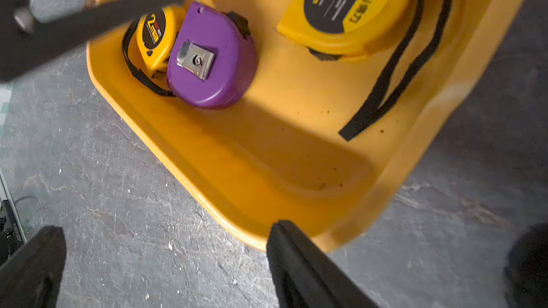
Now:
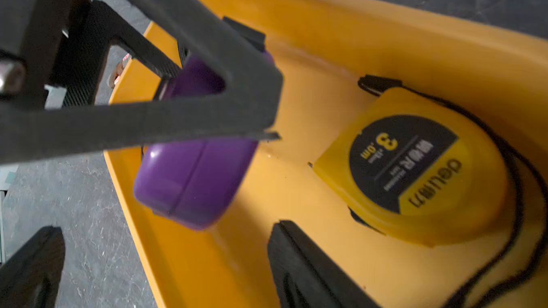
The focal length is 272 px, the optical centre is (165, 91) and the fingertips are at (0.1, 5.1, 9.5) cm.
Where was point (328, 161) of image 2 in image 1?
[288, 17]
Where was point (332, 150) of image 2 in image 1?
[290, 7]
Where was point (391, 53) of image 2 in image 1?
out of view
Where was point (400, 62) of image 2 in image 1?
out of view
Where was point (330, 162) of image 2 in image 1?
[290, 17]
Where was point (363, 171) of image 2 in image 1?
[315, 13]
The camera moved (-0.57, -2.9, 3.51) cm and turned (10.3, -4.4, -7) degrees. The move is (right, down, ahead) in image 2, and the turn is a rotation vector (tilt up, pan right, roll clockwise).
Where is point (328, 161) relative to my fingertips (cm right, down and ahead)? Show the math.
Match in image 1: (288, 17)
Lens distortion: small, but non-square pixels can throw off triangulation
Depth ≈ 14.0 cm
Right of the camera ≈ 8.4 cm
Down from the camera ≈ 3.4 cm
Offset = (right, down, depth) - fingertips = (8.4, 3.4, 14.0) - (0.1, 5.1, 9.5) = (8.3, -1.7, 4.5) cm
Between the fingers? no
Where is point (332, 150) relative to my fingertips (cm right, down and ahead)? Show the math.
Match in image 1: (290, 7)
Lens distortion: small, but non-square pixels can throw off triangulation
Depth ≈ 14.1 cm
Right of the camera ≈ 8.7 cm
Down from the camera ≈ 2.9 cm
Offset = (right, down, depth) - fingertips = (8.7, 2.9, 14.1) - (0.1, 5.1, 9.5) = (8.6, -2.2, 4.6) cm
Between the fingers? no
